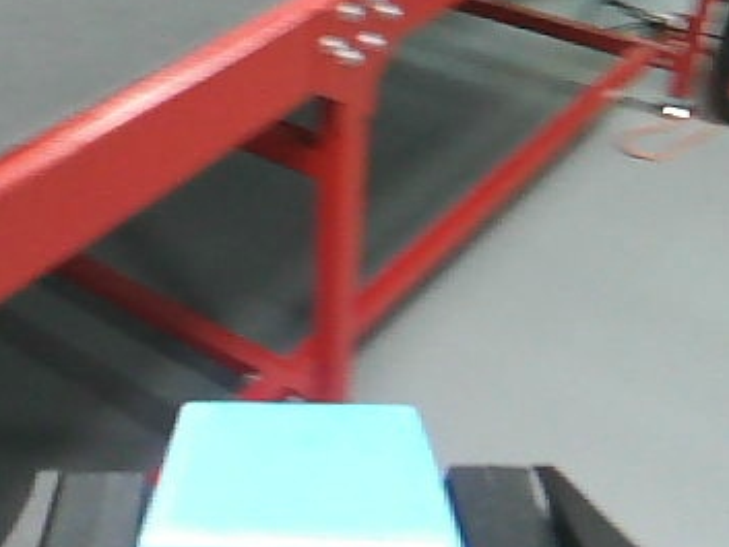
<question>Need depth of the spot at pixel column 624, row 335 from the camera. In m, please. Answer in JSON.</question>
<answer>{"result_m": 1.79}</answer>
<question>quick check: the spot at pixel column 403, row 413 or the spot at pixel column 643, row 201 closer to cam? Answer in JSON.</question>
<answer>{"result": "spot at pixel column 403, row 413"}</answer>
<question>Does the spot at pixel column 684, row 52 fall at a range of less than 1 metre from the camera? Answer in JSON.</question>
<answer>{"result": false}</answer>
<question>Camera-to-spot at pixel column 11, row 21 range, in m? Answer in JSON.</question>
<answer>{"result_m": 0.95}</answer>
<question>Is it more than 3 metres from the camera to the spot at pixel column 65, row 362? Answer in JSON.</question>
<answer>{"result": false}</answer>
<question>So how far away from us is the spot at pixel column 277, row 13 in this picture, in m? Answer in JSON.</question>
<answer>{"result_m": 0.99}</answer>
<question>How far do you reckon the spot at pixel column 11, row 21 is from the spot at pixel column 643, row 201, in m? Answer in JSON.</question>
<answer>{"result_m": 1.46}</answer>
